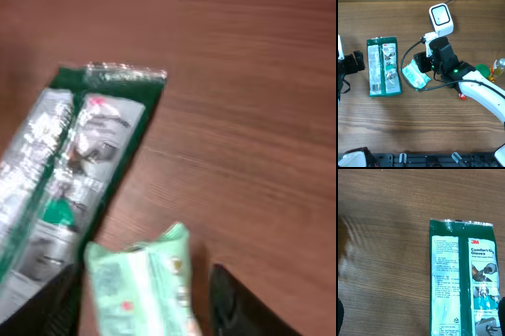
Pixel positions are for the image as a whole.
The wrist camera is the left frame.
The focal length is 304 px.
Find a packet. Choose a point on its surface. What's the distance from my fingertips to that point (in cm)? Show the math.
Where the fingertips would meet: at (144, 278), depth ≈ 9.5 cm
Packet: at (139, 289), depth ≈ 19.9 cm
Ahead = object depth - fingertip depth = 19.9 - 9.5 = 10.4 cm
Right of the fingertips ≈ -0.4 cm
Down from the fingertips ≈ 4.6 cm
Straight-line distance = √(ahead² + right² + down²) = √(10.4² + (-0.4)² + 4.6²) = 11.4 cm
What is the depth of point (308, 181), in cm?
22.5
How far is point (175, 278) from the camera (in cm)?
19.3
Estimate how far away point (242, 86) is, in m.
0.27
